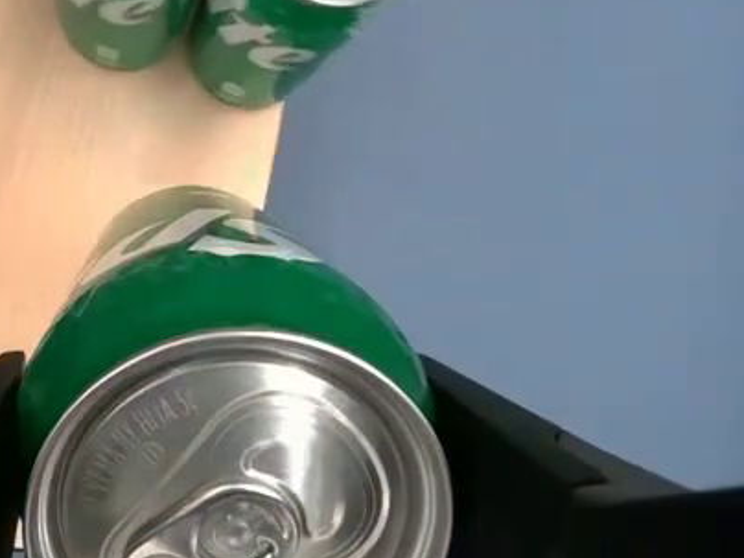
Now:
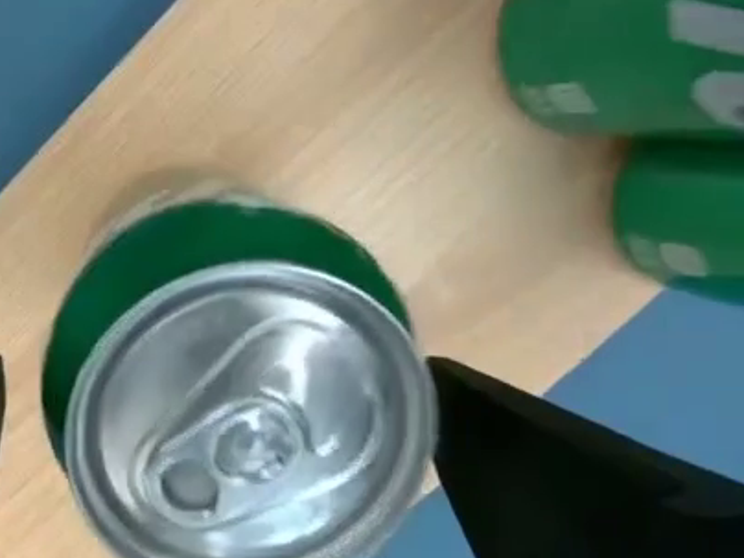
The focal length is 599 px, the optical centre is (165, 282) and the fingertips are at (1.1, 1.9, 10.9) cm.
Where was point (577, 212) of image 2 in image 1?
[195, 98]
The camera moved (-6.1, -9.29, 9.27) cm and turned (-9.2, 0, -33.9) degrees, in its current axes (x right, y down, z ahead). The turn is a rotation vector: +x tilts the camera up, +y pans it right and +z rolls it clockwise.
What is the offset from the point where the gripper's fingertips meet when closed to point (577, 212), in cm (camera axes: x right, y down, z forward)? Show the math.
Match in image 1: (195, 98)
Lens distortion: small
Corrected for the turn = (195, 98) rotated by (9.2, 0, 33.9) degrees = (329, 44)
Shift in x = 329 - 577 = -248 px
Pixels from centre = 329 - 165 = 164 px
Depth = (focal length · move right - pixels from centre · move ahead) / shift = (599 · (-6.1) - 164 · 9.27) / (-248) = (-3653.9 - 1520.28) / (-248) = -5174.18 / (-248) = 20.9 cm
Right of the camera ≈ 14.6 cm
Down from the camera ≈ -2.5 cm
From the fingertips = (right, down, depth) - fingertips = (14.6, -2.5, 20.9) - (1.1, 1.9, 10.9) = (13.5, -4.4, 10.0) cm
Would closing now pinch that exact spot? no
